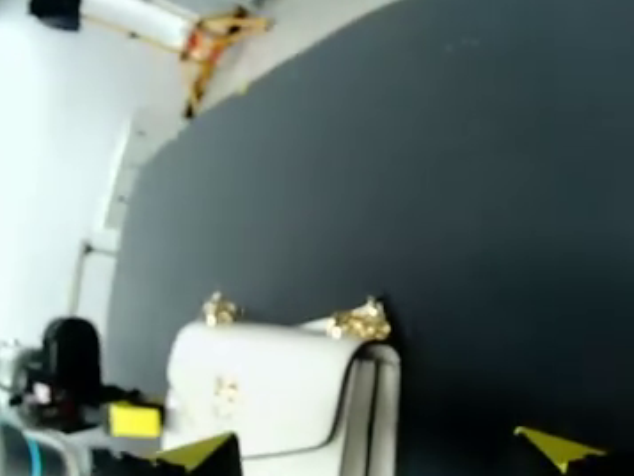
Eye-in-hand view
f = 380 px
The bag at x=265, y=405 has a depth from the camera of 8 inches.
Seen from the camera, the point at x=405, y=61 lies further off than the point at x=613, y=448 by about 6 inches.
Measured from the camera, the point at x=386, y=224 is 10 inches away.
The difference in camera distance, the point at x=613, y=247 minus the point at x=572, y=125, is -1 inch.
